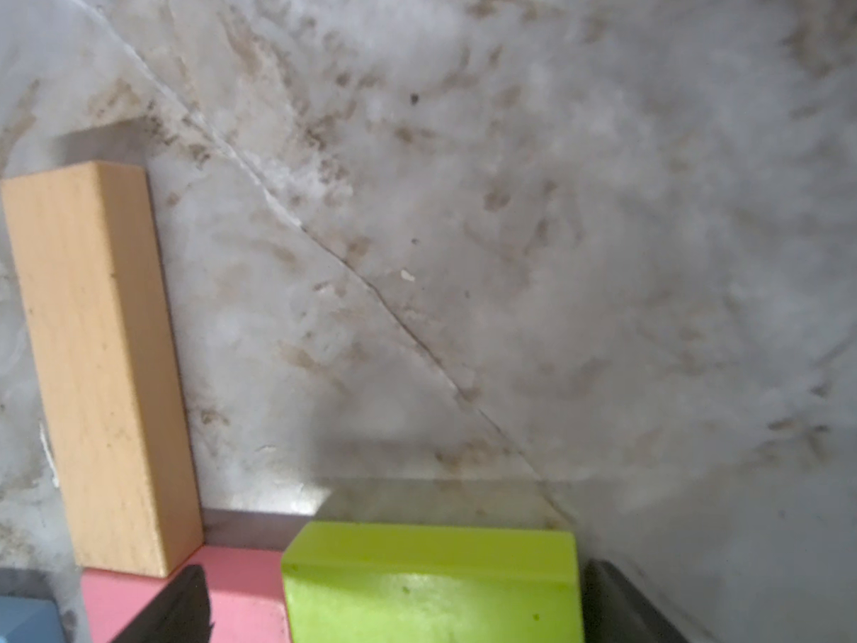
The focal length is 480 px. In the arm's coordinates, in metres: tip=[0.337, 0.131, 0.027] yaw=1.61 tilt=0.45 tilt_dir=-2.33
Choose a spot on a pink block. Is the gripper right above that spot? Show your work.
Pink block: pixel (243, 630)
Spot straight below the gripper: (401, 590)
Offset right in the image ≈ -0.037 m
Offset up in the image ≈ -0.018 m
Image right, in the arm's axes = (cos(yaw), sin(yaw)) = (cos(1.61), sin(1.61)) = (-0.039, 0.999)
Image up, in the arm's axes = (-sin(yaw), cos(yaw)) = (-0.999, -0.039)
Move = offset right * image right + offset up * image up = -0.037 * (-0.039, 0.999) + (-0.018) * (-0.999, -0.039) = (0.019, -0.036) m
Target = tip + move = (0.337, 0.131) + (0.019, -0.036) = (0.356, 0.095) m
Length of the move = sqrt(0.019^2 + (-0.036)^2) = 0.041 m
Lined up (within 0.02 m)? 0.041 >= 0.02, so no
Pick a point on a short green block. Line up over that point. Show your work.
Short green block: pixel (433, 624)
Spot straight below the gripper: (401, 590)
Offset right in the image ≈ 0.007 m
Offset up in the image ≈ -0.005 m
Image right, in the arm's axes = (cos(yaw), sin(yaw)) = (cos(1.61), sin(1.61)) = (-0.039, 0.999)
Image up, in the arm's axes = (-sin(yaw), cos(yaw)) = (-0.999, -0.039)
Move = offset right * image right + offset up * image up = 0.007 * (-0.039, 0.999) + (-0.005) * (-0.999, -0.039) = (0.005, 0.007) m
Target = tip + move = (0.337, 0.131) + (0.005, 0.007) = (0.342, 0.138) m
Length of the move = sqrt(0.005^2 + 0.007^2) = 0.009 m
Already lined up (within 0.02 m)? 0.009 < 0.02, so yes
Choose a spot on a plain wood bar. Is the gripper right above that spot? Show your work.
Plain wood bar: pixel (96, 368)
Spot straight below the gripper: (401, 590)
Offset right in the image ≈ -0.072 m
Offset up in the image ≈ 0.037 m
Image right, in the arm's axes = (cos(yaw), sin(yaw)) = (cos(1.61), sin(1.61)) = (-0.039, 0.999)
Image up, in the arm's axes = (-sin(yaw), cos(yaw)) = (-0.999, -0.039)
Move = offset right * image right + offset up * image up = -0.072 * (-0.039, 0.999) + 0.037 * (-0.999, -0.039) = (-0.034, -0.073) m
Target = tip + move = (0.337, 0.131) + (-0.034, -0.073) = (0.303, 0.058) m
Length of the move = sqrt((-0.034)^2 + (-0.073)^2) = 0.081 m
Lined up (within 0.02 m)? 0.081 >= 0.02, so no
